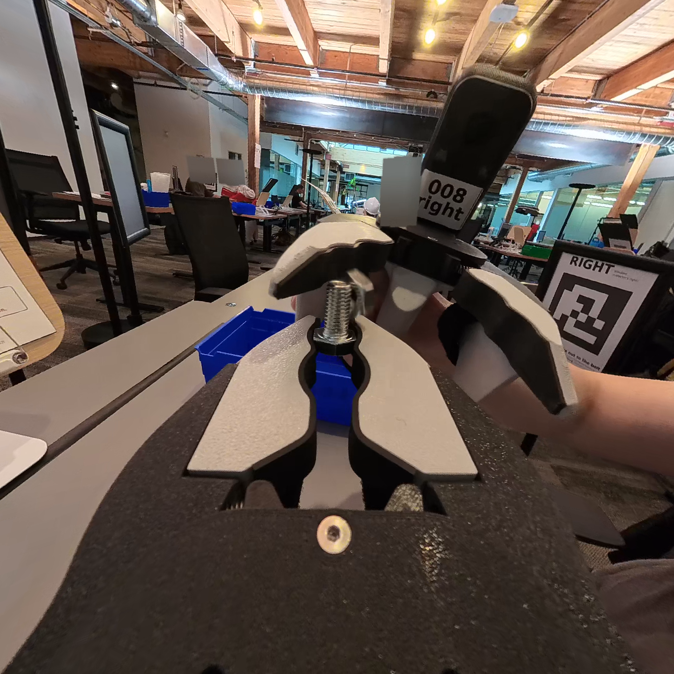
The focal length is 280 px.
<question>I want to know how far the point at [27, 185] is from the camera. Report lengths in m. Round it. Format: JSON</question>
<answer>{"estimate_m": 2.41}</answer>
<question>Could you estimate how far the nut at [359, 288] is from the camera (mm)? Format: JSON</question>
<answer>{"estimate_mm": 107}</answer>
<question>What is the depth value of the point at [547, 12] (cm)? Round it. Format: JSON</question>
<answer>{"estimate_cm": 337}</answer>
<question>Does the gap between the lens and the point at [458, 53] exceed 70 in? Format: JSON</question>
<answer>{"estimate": true}</answer>
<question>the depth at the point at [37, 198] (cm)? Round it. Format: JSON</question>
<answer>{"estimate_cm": 240}</answer>
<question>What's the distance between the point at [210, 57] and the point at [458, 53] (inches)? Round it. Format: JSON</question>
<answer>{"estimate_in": 149}</answer>
